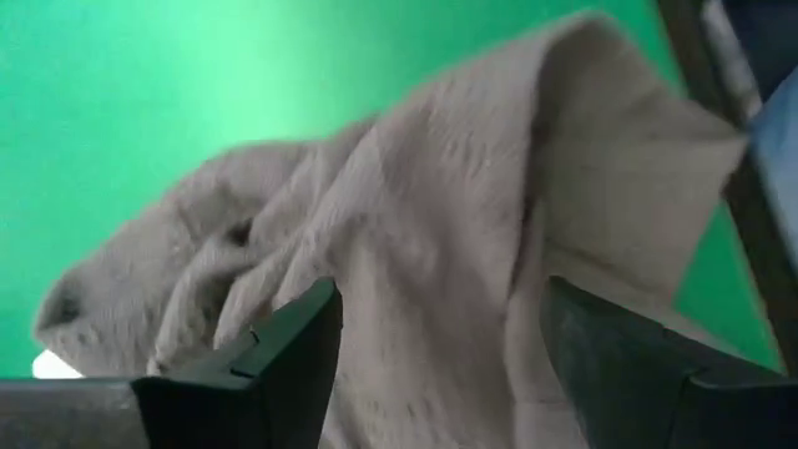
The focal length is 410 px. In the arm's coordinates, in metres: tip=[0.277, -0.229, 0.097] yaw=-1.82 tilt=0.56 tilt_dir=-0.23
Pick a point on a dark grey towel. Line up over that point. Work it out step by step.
Dark grey towel: at (544, 167)
Spot straight below the gripper: (432, 303)
Error right in the image ≈ 0.044 m
Error up in the image ≈ 0.050 m
Image right, in the arm's axes = (cos(yaw), sin(yaw)) = (cos(-1.82), sin(-1.82)) = (-0.247, -0.969)
Image up, in the arm's axes = (-sin(yaw), cos(yaw)) = (0.969, -0.247)
Move = error right × image right + error up × image up = 0.044 × (-0.247, -0.969) + 0.050 × (0.969, -0.247) = (0.038, -0.055) m
Target = tip + move = (0.277, -0.229) + (0.038, -0.055) = (0.315, -0.284) m
Length of the move = √(0.038² + (-0.055)²) = 0.067 m
Lined up already (within 0.02 m)? 0.067 ≥ 0.02, so no
